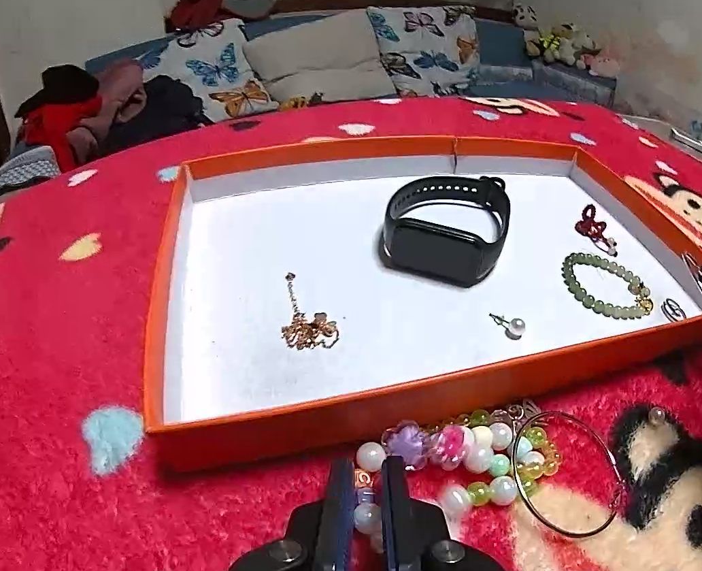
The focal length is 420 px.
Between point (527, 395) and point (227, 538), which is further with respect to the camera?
point (527, 395)

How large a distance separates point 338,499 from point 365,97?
1.743m

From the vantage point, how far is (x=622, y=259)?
8.89 inches

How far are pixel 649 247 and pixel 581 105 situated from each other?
437mm

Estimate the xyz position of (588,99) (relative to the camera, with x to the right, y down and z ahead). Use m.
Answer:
(1.165, -1.010, 1.735)

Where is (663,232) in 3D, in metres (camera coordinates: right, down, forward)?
(0.208, -0.046, 0.224)

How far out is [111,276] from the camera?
0.693 feet

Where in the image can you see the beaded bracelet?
(462,455)

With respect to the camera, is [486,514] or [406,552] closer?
[406,552]

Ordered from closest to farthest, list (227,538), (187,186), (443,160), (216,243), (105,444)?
(227,538) → (105,444) → (216,243) → (187,186) → (443,160)

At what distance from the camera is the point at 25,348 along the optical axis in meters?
0.171

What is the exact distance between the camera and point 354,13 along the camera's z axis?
155.9 cm

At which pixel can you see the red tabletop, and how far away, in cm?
(30, 499), 11.1 cm

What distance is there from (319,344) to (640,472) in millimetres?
141

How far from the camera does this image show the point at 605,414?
0.142m

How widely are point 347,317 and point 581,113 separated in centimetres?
53.7

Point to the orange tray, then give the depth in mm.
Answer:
(262, 425), 113 mm

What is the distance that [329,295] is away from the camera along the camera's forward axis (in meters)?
0.190

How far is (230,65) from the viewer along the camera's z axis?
144.4cm

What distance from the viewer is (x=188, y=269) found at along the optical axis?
205 millimetres
